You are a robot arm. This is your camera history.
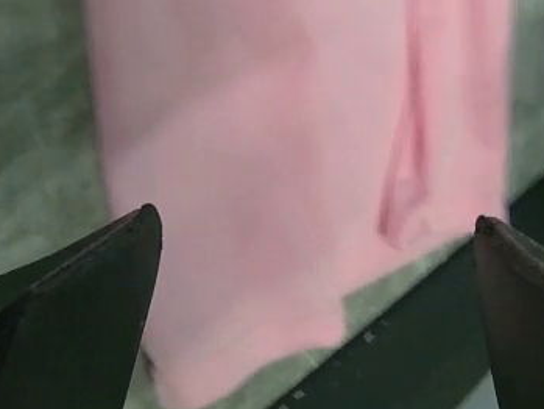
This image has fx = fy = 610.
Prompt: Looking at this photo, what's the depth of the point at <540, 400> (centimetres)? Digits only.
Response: 9.9

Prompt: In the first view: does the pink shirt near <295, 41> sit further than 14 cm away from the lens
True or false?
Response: True

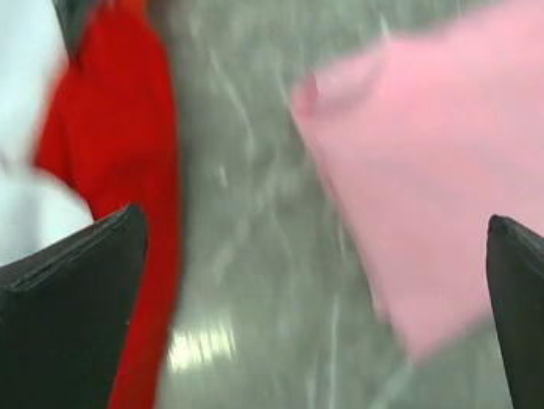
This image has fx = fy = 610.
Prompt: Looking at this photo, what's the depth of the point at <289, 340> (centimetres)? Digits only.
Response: 38.2

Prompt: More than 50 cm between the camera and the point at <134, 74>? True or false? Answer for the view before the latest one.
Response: False

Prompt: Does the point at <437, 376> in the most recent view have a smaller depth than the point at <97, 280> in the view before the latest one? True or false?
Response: False

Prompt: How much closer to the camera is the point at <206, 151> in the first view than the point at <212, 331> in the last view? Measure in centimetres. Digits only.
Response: 12.8

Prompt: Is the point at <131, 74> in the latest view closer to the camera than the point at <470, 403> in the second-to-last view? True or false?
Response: True

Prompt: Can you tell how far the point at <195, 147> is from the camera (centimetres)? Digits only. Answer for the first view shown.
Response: 25.1

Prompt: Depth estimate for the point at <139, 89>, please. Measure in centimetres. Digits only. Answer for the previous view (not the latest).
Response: 23.0

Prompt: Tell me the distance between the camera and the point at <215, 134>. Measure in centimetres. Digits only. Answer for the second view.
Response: 42.0

